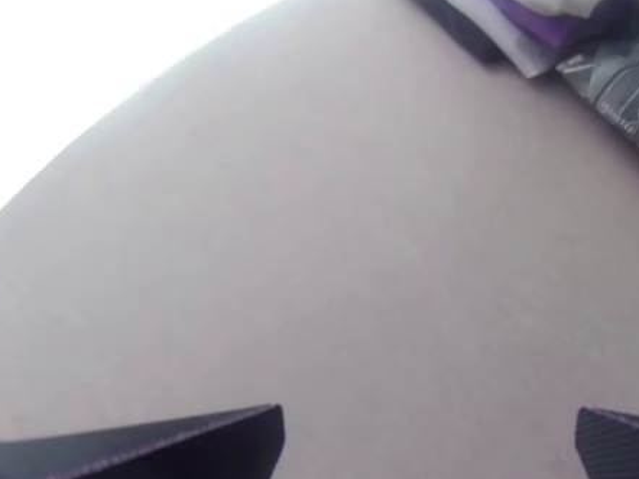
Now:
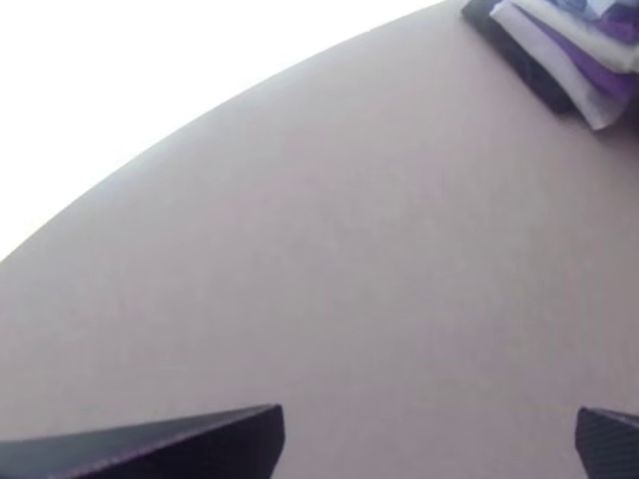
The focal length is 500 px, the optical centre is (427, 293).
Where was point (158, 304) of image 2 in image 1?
[75, 308]
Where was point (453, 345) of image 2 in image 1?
[371, 322]
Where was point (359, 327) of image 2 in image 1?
[271, 312]
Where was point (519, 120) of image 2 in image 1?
[443, 76]
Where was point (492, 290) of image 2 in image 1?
[413, 259]
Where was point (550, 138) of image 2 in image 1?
[481, 91]
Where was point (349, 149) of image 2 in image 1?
[257, 126]
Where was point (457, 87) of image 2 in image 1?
[374, 47]
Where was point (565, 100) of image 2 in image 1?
[494, 50]
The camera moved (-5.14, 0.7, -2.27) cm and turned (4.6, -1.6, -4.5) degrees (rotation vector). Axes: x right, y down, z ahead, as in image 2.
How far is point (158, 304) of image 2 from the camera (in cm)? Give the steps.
Same point in image 1: (75, 308)
Lens distortion: too large to triangulate
Depth ≈ 32.3 cm
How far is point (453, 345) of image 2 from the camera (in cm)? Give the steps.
Same point in image 1: (371, 322)
Lens distortion: small
Without the rotation = (371, 322) rotated by (-4.6, 1.6, 4.5) degrees = (381, 358)
Disparity in x = 381 - 453 = -72 px
Pixels from centre = 381 - 427 = -46 px
Depth = (focal length × move right - pixels from centre × move ahead) / disparity = (500 × (-5.14) - (-46) × (-2.27)) / (-72) = (-2570 - 104.42) / (-72) = -2674.42 / (-72) = 37.1 cm
